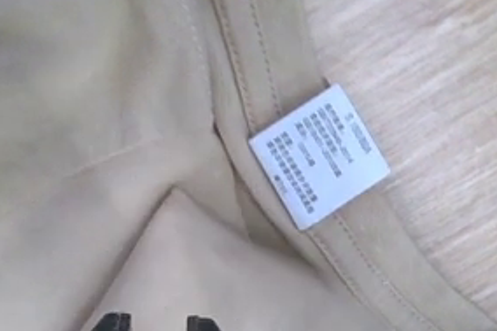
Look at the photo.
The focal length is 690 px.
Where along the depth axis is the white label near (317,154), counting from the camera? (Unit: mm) around 197 millimetres
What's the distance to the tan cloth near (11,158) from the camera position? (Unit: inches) around 8.1 inches
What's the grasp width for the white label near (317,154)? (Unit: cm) around 3.1 centimetres
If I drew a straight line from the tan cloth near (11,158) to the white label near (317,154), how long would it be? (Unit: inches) around 3.5 inches
